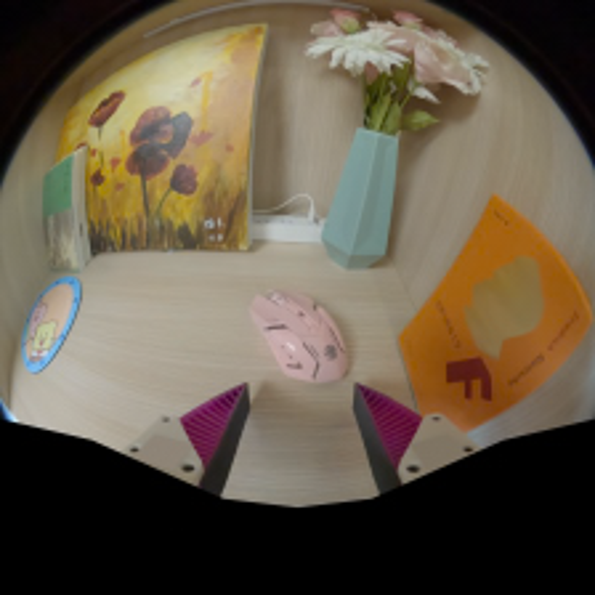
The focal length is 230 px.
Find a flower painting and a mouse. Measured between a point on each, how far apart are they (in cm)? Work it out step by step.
Flower painting: at (166, 147), depth ≈ 23.5 cm
Mouse: at (301, 336), depth ≈ 20.3 cm
Offset in the image plane ≈ 31.1 cm
Depth offset = 23.5 - 20.3 = 3.2 cm
Distance = √(offset in the image plane² + depth offset²) = √(31.1² + 3.2²) = 31.3 cm
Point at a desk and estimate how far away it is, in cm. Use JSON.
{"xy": [160, 346], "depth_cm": 21.5}
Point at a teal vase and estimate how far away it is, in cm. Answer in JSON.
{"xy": [365, 192], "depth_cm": 24.4}
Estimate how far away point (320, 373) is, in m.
0.20
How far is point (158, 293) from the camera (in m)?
0.27
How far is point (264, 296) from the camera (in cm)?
25.0
